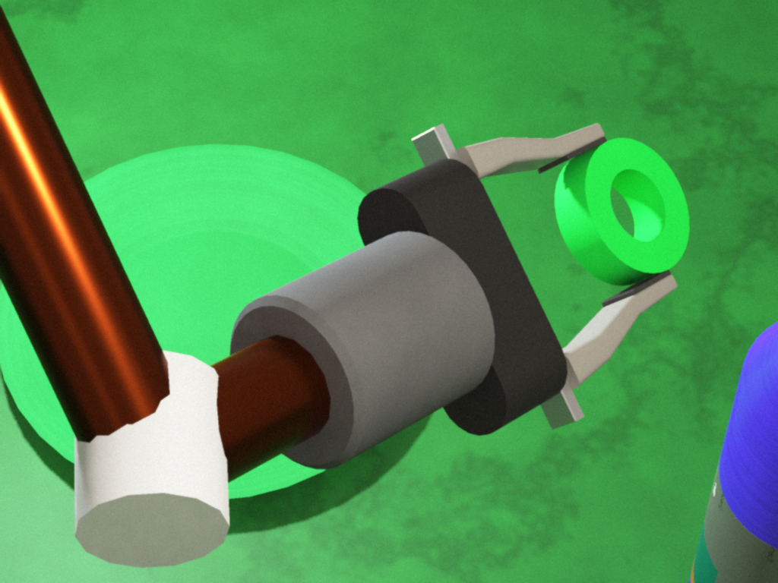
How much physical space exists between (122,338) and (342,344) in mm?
86

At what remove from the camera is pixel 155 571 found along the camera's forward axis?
1.258 meters

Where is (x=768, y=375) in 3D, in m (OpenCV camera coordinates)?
(0.168, 0.037, 1.037)

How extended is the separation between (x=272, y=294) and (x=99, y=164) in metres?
0.583

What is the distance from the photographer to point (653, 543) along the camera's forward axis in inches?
50.04

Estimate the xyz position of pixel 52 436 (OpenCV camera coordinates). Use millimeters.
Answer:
(-184, 79, 1281)

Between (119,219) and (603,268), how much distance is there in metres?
0.470

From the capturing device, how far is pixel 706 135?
1.433 metres

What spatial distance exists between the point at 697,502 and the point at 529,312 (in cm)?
40.2

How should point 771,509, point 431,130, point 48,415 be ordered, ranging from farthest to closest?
point 48,415, point 771,509, point 431,130

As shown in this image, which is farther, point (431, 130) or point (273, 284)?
point (273, 284)

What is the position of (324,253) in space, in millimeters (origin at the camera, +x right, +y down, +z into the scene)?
(-37, -22, 1369)

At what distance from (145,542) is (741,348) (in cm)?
61.7

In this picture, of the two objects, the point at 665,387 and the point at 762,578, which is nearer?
the point at 762,578

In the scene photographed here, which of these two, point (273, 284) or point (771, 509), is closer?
point (771, 509)

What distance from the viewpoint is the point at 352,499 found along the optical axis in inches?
50.57

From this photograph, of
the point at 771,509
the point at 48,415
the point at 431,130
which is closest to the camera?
the point at 431,130

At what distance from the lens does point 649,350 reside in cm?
134.2

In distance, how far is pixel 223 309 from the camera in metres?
1.350

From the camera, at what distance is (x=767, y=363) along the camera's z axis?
104.0 cm

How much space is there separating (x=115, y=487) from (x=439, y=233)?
18.6cm

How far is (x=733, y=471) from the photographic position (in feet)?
3.566

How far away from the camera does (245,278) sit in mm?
1363
